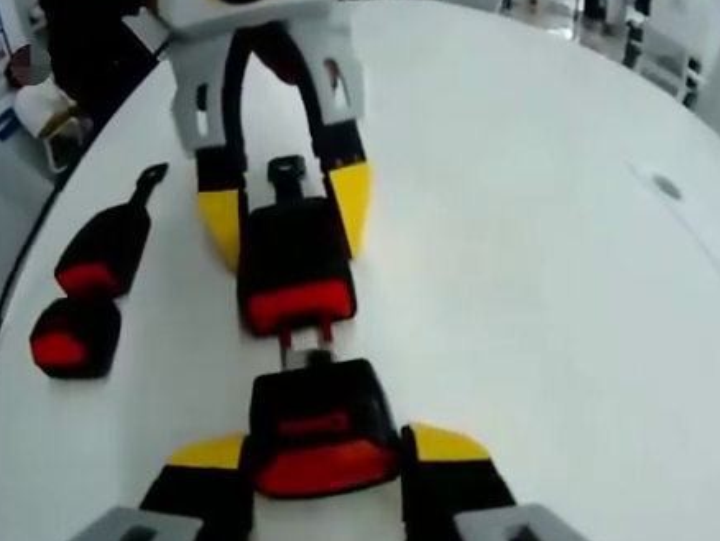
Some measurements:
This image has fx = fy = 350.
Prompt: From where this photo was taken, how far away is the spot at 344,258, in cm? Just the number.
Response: 14.8

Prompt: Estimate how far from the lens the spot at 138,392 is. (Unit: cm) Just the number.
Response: 13.4

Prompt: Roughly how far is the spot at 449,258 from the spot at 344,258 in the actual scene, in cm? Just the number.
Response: 6.7

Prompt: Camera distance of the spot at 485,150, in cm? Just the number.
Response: 26.4

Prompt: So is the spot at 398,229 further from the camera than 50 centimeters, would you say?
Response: No.

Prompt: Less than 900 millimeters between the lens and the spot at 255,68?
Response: Yes.

